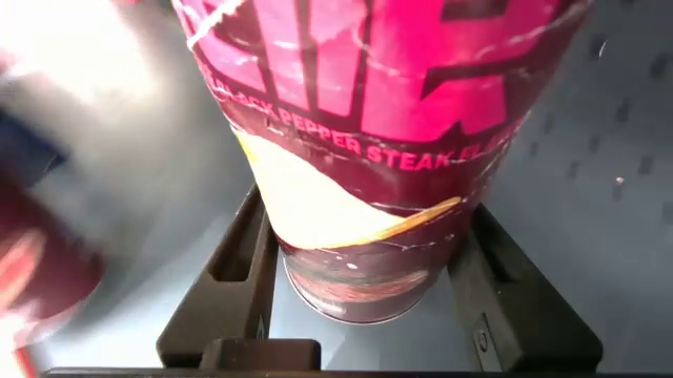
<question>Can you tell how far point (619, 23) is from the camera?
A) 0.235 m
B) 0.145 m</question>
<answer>B</answer>
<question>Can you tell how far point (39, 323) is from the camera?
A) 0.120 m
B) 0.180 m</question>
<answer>B</answer>
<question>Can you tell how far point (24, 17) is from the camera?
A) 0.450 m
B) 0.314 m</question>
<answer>A</answer>
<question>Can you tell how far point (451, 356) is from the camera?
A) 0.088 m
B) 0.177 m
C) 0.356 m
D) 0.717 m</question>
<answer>B</answer>
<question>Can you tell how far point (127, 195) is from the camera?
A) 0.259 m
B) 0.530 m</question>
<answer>A</answer>
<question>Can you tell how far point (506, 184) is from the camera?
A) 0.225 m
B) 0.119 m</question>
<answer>A</answer>
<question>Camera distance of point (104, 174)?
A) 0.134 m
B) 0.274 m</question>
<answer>B</answer>
